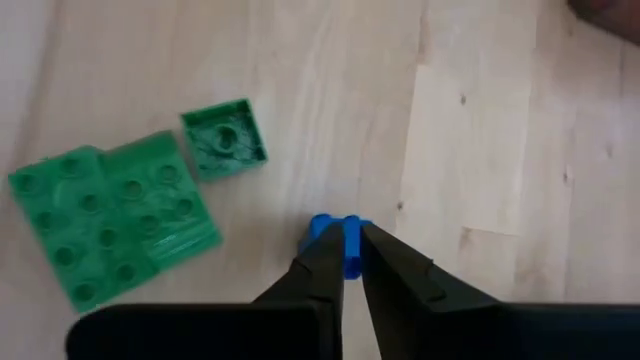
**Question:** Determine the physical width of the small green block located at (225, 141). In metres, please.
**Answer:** 0.032

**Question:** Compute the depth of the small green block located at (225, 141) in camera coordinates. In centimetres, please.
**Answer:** 15.2

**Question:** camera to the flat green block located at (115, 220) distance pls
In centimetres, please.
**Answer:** 13.5

